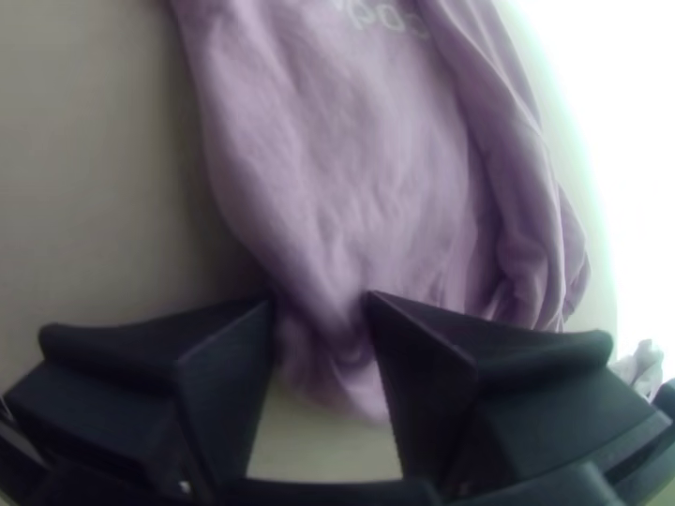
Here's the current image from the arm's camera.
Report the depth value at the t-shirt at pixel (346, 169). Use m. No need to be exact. 0.12 meters
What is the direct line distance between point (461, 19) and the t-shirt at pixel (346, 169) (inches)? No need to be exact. 5 inches
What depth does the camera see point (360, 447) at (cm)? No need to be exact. 13 centimeters
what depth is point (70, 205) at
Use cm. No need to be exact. 8 centimeters
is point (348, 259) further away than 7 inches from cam nope
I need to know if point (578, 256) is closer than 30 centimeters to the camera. yep
